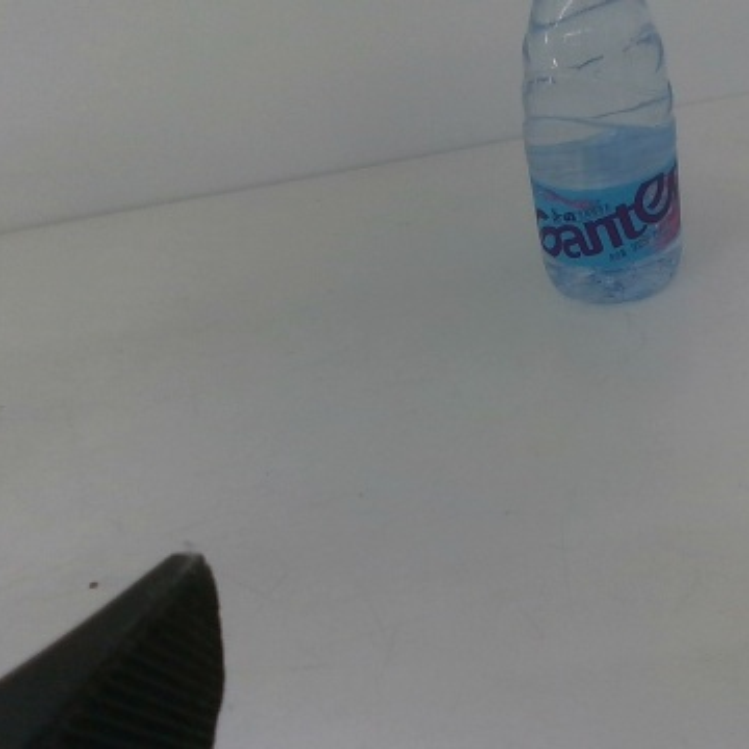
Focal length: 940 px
I need to move sideways to line up with the bottle, and the move is 51 mm right.
Along the tool axis, the bottle sits beyond the tool tip by 291 mm.
